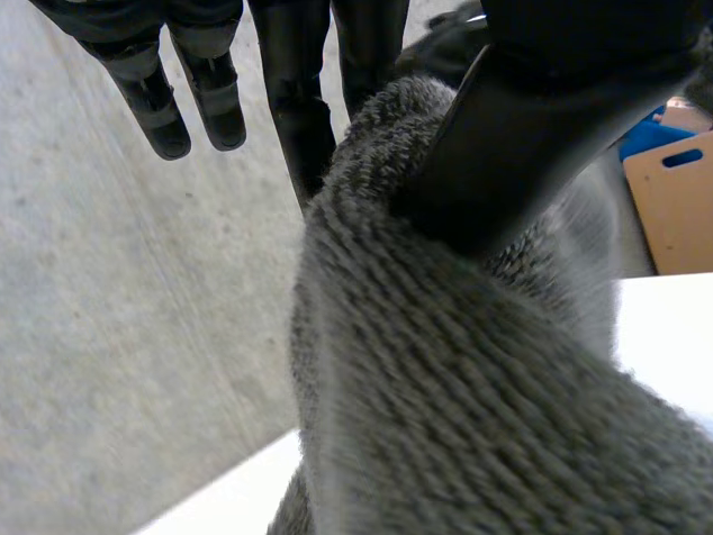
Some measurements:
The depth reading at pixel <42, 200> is 61.2 centimeters.
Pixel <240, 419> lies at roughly 70.9 centimeters from the camera.
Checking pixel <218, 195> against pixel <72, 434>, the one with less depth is pixel <72, 434>.
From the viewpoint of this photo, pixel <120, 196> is 65.9 centimeters away.
